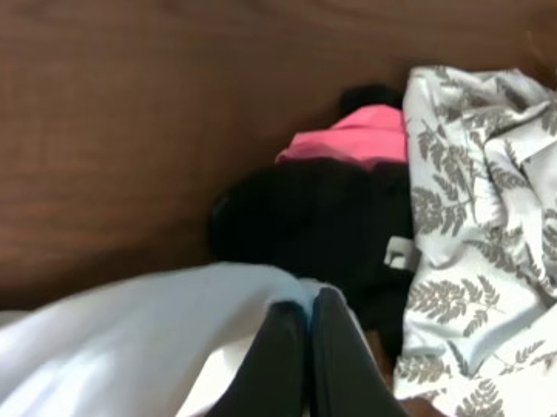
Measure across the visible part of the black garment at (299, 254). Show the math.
Actual span: about 15.2 cm
Edge pixels: (212, 249), (383, 260)
Span in pixels = sqrt((383 - 212)^2 + (260 - 249)^2) = 171 px
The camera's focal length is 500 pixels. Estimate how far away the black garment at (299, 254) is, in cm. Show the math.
Depth = focal length * actual span / span in pixels = 500 * 15.2 / 171 = 44.4 cm
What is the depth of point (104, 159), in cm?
46.1
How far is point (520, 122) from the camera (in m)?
0.461
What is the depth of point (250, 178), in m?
0.462
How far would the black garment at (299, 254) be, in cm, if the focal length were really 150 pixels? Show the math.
Depth = focal length * actual span / span in pixels = 150 * 15.2 / 171 = 13.3 cm
